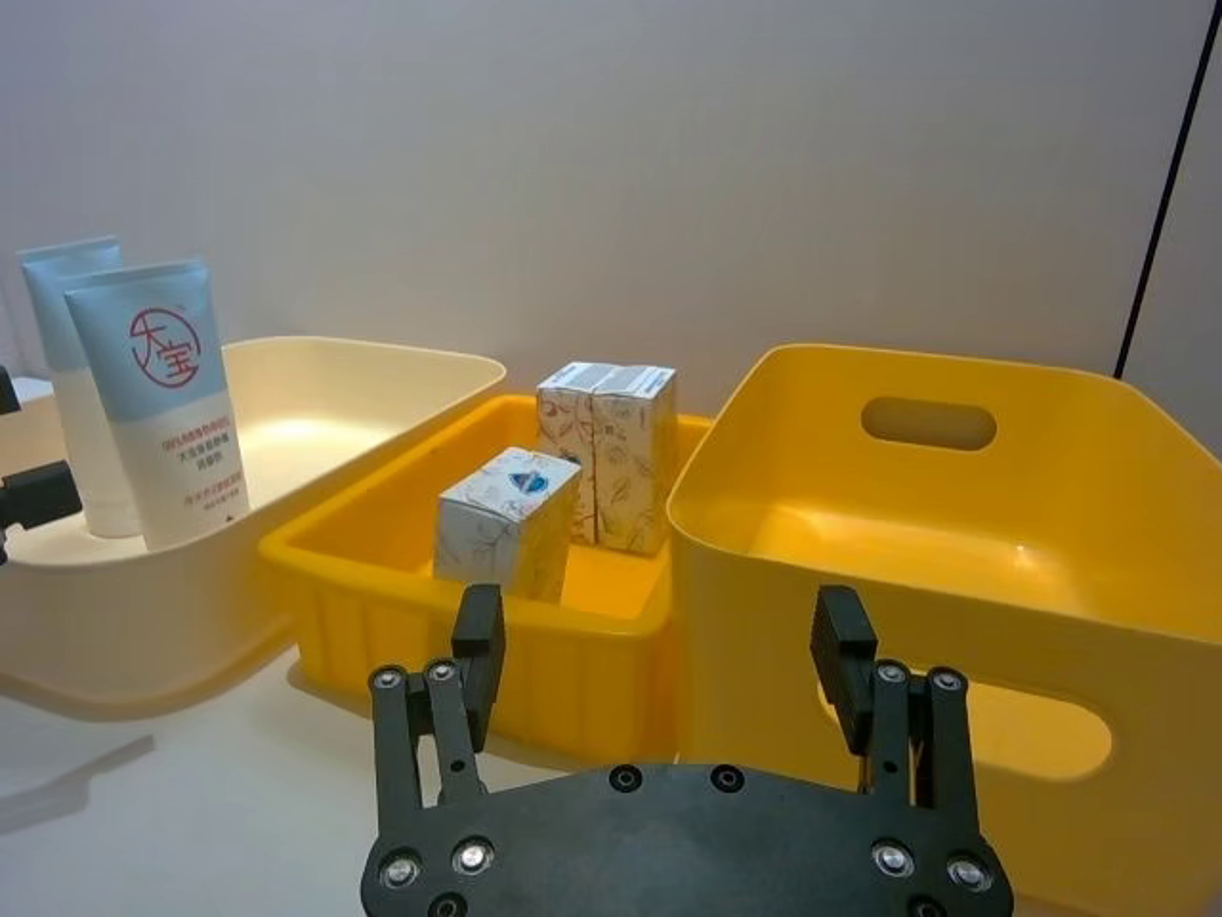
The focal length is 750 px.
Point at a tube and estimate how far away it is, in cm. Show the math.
Location: (146, 325)
Opposite edges: (107, 416), (225, 386)
Size in the image = sqrt((225 - 107)^2 + (416 - 386)^2) = 122 px
Actual size: about 5.6 cm
Depth = focal length * actual size / size in the image = 750 * 5.6 / 122 = 34.4 cm
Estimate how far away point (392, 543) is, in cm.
40.1
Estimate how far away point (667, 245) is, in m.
0.503
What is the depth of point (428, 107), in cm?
53.1
